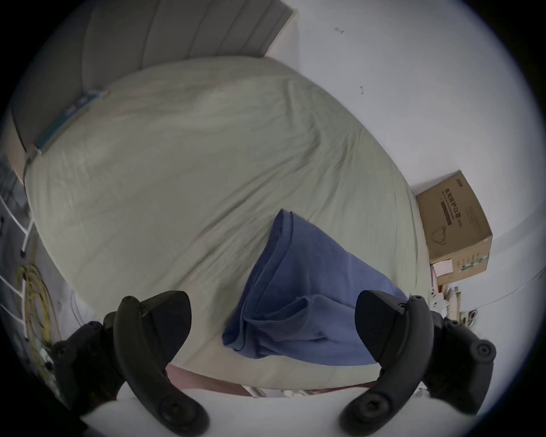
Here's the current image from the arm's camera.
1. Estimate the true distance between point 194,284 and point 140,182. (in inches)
Around 4.7 inches.
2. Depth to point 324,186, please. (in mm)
Around 281 millimetres.
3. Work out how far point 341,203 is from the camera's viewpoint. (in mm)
Around 287 millimetres.
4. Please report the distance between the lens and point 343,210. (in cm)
Around 28.1 centimetres.
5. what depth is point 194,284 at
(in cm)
Around 12.2 centimetres.
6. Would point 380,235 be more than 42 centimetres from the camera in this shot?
No.
